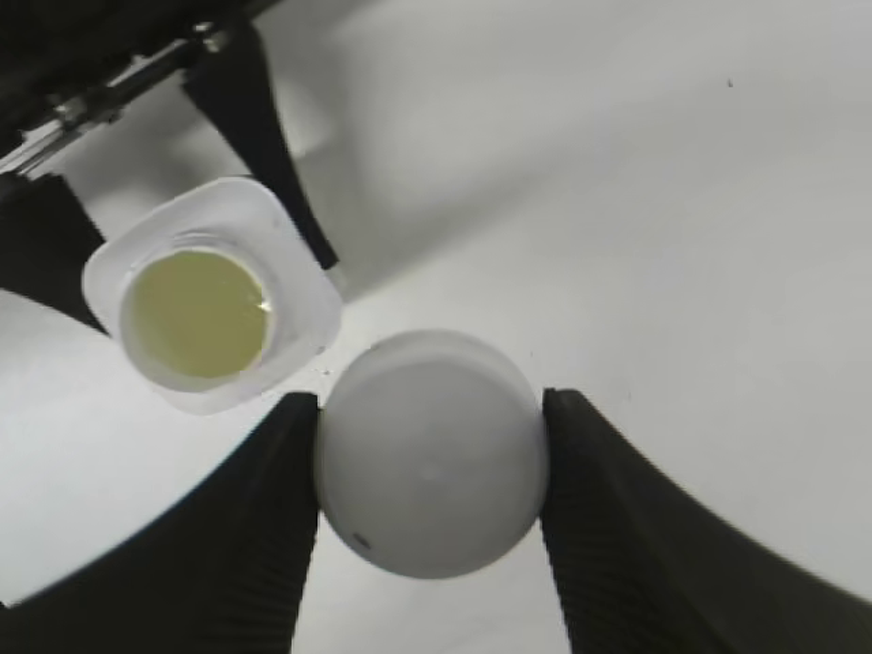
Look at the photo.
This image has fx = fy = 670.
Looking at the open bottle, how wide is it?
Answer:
2.2 inches
